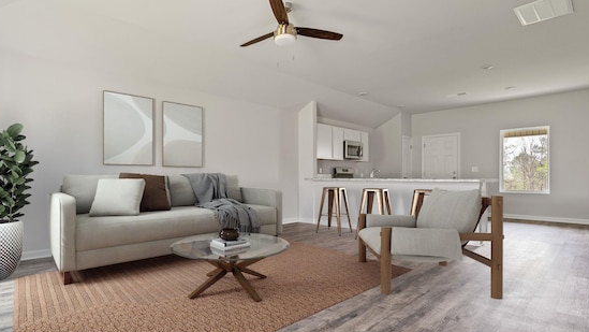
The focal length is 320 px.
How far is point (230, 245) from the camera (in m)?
2.338
